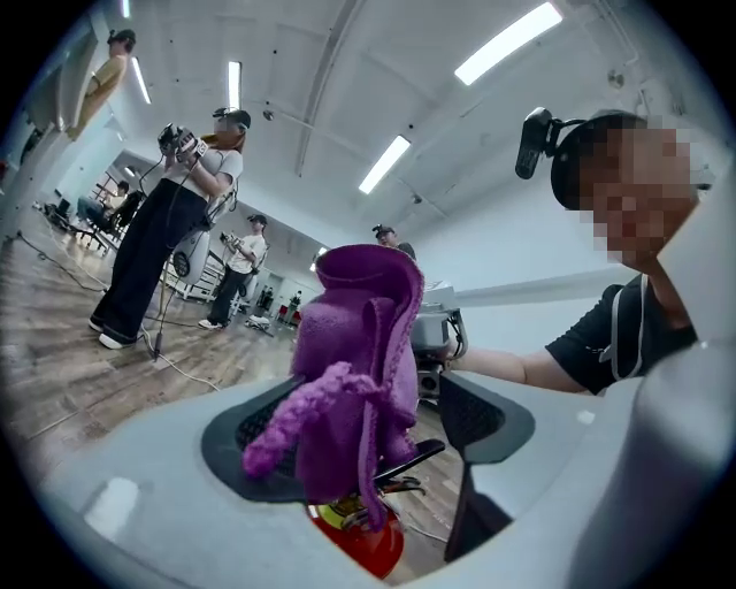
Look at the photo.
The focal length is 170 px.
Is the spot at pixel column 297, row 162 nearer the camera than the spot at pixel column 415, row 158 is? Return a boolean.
False
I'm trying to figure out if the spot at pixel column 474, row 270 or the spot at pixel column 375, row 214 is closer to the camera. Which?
spot at pixel column 474, row 270
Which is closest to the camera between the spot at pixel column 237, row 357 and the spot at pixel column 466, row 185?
spot at pixel column 237, row 357
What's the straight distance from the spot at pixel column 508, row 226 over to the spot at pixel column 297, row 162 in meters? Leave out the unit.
4.00
